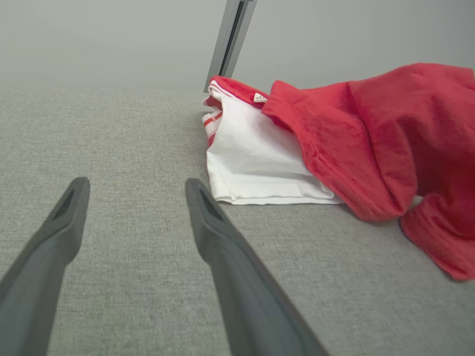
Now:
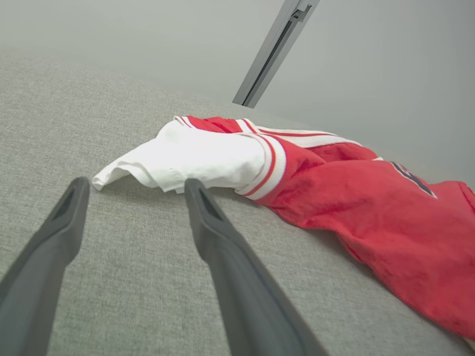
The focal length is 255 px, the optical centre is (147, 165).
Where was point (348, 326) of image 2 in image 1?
[323, 287]
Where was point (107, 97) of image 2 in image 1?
[66, 111]
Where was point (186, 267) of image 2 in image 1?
[152, 259]
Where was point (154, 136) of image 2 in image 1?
[115, 139]
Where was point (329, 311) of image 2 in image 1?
[302, 275]
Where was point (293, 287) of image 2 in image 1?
[263, 258]
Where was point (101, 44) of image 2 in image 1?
[64, 61]
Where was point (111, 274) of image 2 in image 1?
[75, 281]
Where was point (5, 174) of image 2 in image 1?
out of view
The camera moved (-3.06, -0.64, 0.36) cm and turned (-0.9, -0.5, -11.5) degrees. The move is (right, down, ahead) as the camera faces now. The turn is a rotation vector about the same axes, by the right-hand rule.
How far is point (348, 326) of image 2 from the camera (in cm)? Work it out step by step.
In image 1: (323, 287)
Lens distortion: too large to triangulate
Depth by eye ~ 15.0 cm
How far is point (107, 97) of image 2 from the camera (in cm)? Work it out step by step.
In image 1: (66, 111)
Lens distortion: small
Corrected for the turn = (66, 111) rotated by (0.9, 0.5, 11.5) degrees = (81, 92)
Shift in x = 81 - 107 = -26 px
Pixels from centre = 81 - 147 = -66 px
Depth = (focal length * move right - pixels from centre * move ahead) / shift = (255 * (-3.06) - (-66) * 0.36) / (-26) = (-780.3 - (-23.76)) / (-26) = -756.54 / (-26) = 29.1 cm
